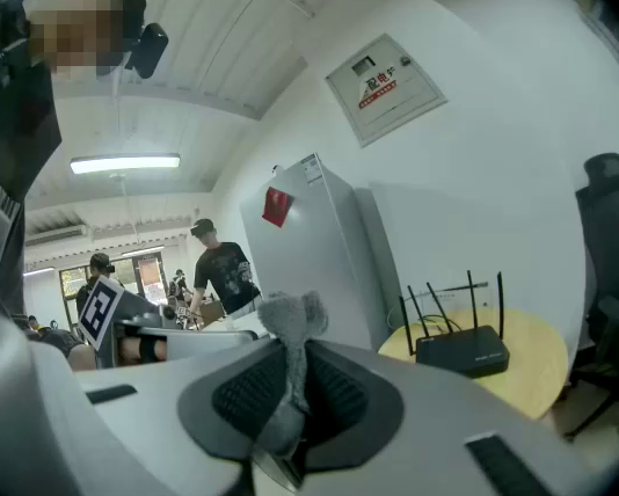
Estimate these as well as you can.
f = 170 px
measured depth of the surface at (228, 179) ... 97 inches
farther of the surface at (322, 220) and the surface at (327, 369) ... the surface at (322, 220)
deeper object, the small grey cloth seen at (291, 325) vs the surface at (336, 99) ... the surface at (336, 99)
farther object (the surface at (246, 287) | the surface at (343, 253)) ... the surface at (246, 287)
estimated 3D distance, the surface at (246, 287) to the surface at (327, 369) ... 65 inches
the surface at (235, 179) depth value ... 91 inches
3D distance between the surface at (336, 99) and the small grey cloth seen at (291, 325) ... 51 inches
